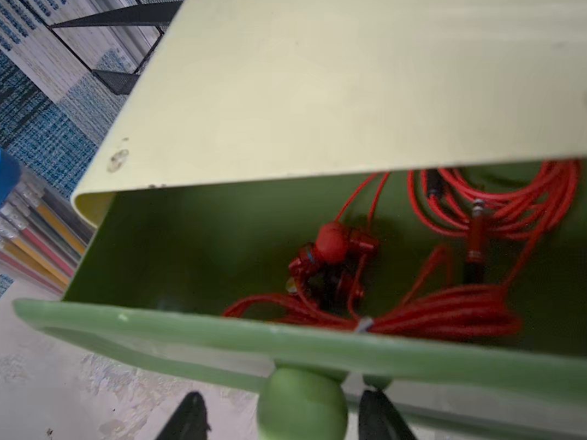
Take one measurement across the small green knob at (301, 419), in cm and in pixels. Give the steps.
Physical size ≈ 2.2 cm
Opposite edges: (257, 411), (346, 428)
Size in the image = √((346 - 257)² + (428 - 411)²) = 91 px
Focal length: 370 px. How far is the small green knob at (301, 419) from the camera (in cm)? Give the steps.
Depth = focal length × physical size / size in the image = 370 × 2.2 / 91 = 8.9 cm
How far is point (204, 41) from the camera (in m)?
0.157
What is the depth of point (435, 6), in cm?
10.7
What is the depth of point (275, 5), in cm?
14.7
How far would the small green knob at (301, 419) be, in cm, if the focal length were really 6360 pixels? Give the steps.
Depth = focal length × physical size / size in the image = 6360 × 2.2 / 91 = 153.8 cm
